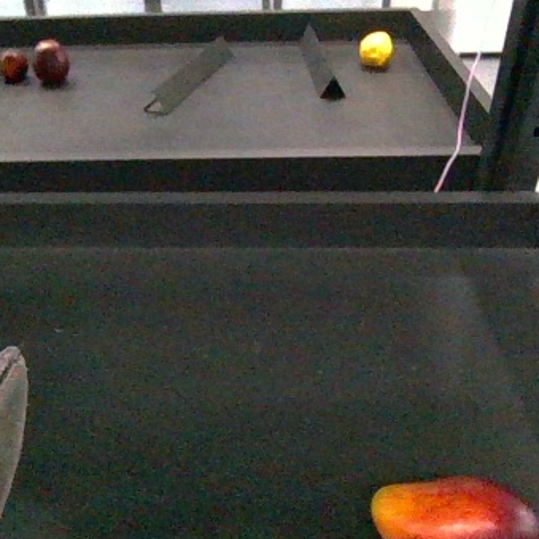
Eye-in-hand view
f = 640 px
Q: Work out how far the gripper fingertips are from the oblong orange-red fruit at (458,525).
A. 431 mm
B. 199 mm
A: A
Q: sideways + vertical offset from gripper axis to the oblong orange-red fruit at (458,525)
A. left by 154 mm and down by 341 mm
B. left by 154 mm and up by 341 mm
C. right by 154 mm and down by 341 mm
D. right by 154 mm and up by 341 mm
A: C
